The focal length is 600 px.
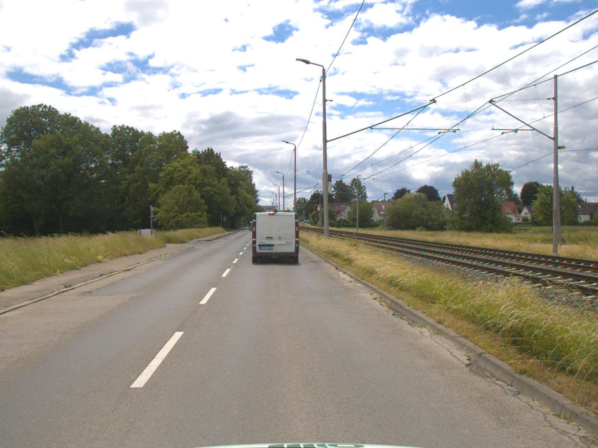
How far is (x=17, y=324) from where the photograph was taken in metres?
10.1

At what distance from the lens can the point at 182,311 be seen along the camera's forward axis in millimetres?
10777

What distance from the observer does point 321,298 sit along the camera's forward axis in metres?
12.9

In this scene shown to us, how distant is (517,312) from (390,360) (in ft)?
5.64

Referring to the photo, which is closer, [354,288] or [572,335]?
[572,335]

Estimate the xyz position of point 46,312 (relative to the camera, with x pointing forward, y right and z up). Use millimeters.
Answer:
(11327, -4790, -1595)

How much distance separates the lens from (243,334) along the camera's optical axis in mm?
8456

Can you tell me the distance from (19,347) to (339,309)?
5519 mm

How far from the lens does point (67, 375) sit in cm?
631

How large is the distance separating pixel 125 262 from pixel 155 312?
621 inches

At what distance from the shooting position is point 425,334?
8774mm

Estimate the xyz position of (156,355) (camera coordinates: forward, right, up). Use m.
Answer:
(7.09, -1.68, -1.49)

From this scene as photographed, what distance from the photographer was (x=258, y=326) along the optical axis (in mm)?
9126

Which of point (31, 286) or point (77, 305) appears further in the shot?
point (31, 286)

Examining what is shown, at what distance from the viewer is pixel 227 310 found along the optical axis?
428 inches

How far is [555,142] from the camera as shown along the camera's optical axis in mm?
30308

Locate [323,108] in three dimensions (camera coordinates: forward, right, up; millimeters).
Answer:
(29549, 1215, 5400)

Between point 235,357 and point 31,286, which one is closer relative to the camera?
point 235,357

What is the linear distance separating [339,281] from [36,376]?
10990 millimetres

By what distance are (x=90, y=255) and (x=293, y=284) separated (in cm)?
1166

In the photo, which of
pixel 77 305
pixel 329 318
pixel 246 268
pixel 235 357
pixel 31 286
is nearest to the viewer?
pixel 235 357

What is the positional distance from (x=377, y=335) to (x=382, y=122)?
22.2m

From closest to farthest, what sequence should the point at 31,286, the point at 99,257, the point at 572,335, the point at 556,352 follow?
the point at 572,335 < the point at 556,352 < the point at 31,286 < the point at 99,257
